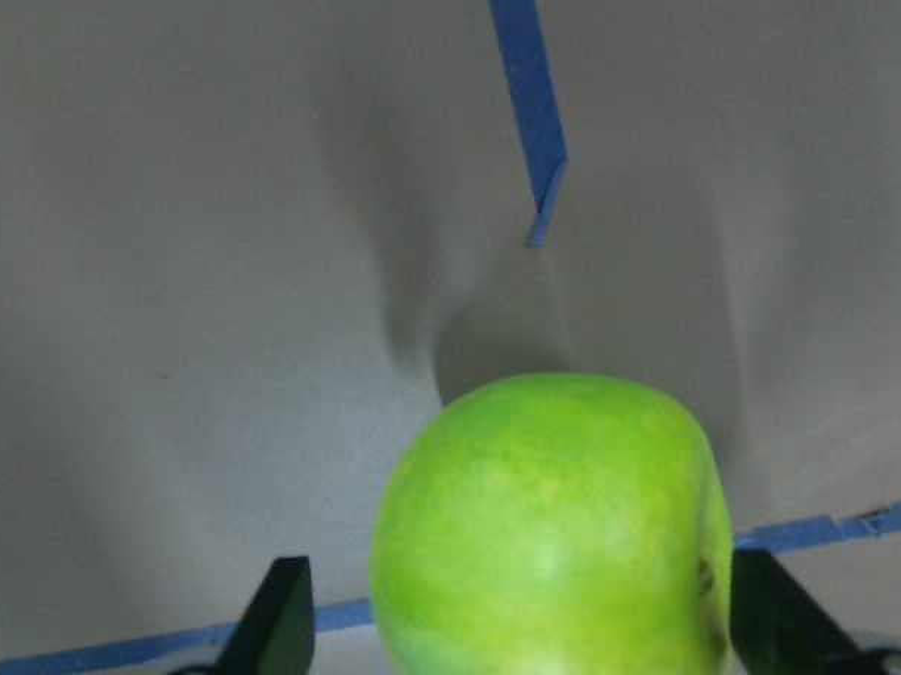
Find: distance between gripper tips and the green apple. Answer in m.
0.044 m away.
